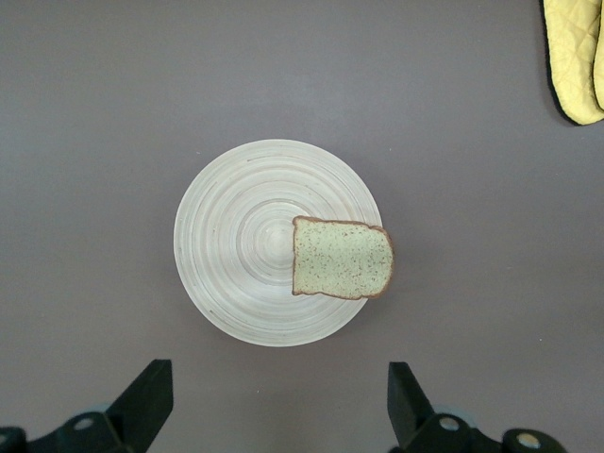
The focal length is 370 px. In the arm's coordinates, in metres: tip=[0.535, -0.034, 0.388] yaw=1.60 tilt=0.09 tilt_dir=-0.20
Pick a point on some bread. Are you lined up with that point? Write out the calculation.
Bread: at (341, 259)
Where the gripper would land: (302, 229)
Gap right in the picture ≈ 0.053 m
Gap up in the picture ≈ -0.041 m
Picture right, in the arm's axes = (cos(yaw), sin(yaw)) = (cos(1.60), sin(1.60)) = (-0.029, 1.000)
Picture up, in the arm's axes = (-sin(yaw), cos(yaw)) = (-1.000, -0.029)
Move = gap right × picture right + gap up × picture up = 0.053 × (-0.029, 1.000) + (-0.041) × (-1.000, -0.029) = (0.039, 0.054) m
New position = tip + move = (0.535, -0.034) + (0.039, 0.054) = (0.574, 0.020) m
Distance to move = √(0.039² + 0.054²) = 0.067 m
Lined up (within 0.02 m)? 0.067 ≥ 0.02, so no
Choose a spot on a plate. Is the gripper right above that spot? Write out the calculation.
Plate: at (236, 246)
Where the gripper would land: (302, 229)
Gap right in the picture ≈ -0.101 m
Gap up in the picture ≈ -0.027 m
Picture right, in the arm's axes = (cos(yaw), sin(yaw)) = (cos(1.60), sin(1.60)) = (-0.029, 1.000)
Picture up, in the arm's axes = (-sin(yaw), cos(yaw)) = (-1.000, -0.029)
Move = gap right × picture right + gap up × picture up = -0.101 × (-0.029, 1.000) + (-0.027) × (-1.000, -0.029) = (0.030, -0.100) m
New position = tip + move = (0.535, -0.034) + (0.030, -0.100) = (0.565, -0.134) m
Distance to move = √(0.030² + (-0.100)²) = 0.104 m
Lined up (within 0.02 m)? 0.104 ≥ 0.02, so no
